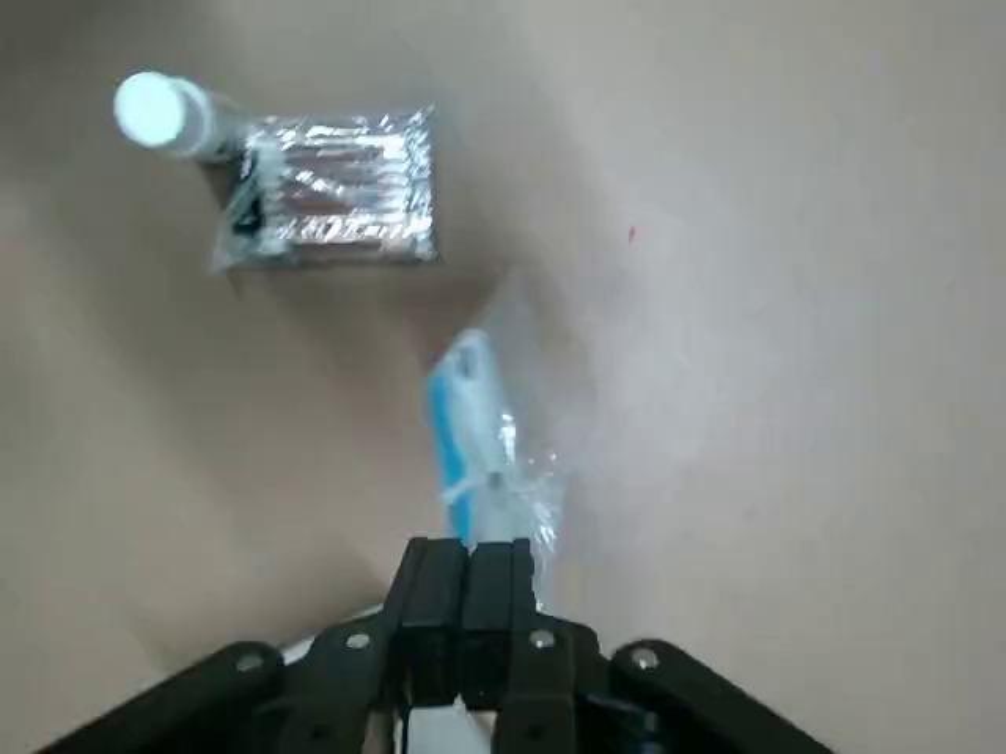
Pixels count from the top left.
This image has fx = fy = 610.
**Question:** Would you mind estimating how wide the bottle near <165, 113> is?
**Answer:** approx. 3.2 cm

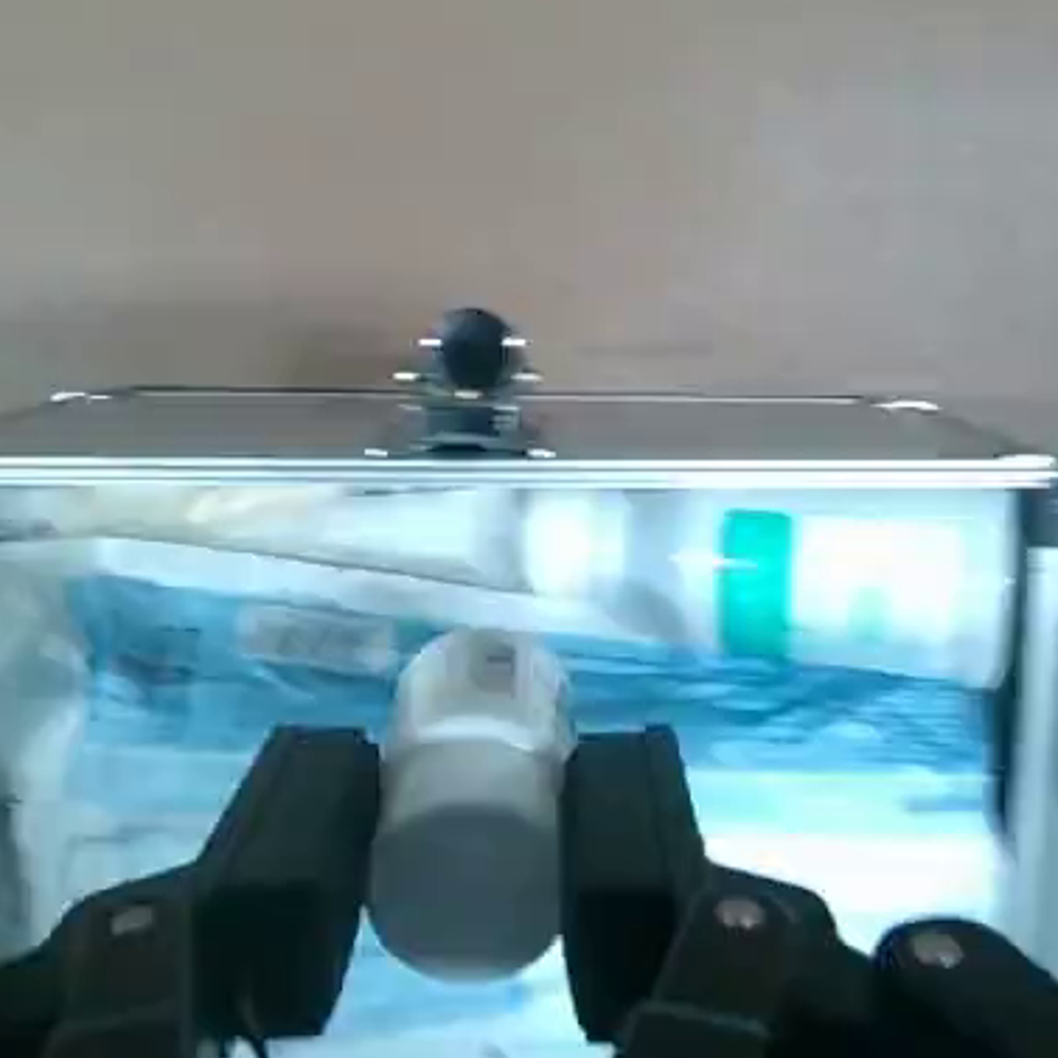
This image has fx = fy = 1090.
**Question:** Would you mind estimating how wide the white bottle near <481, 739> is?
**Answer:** approx. 2.0 cm

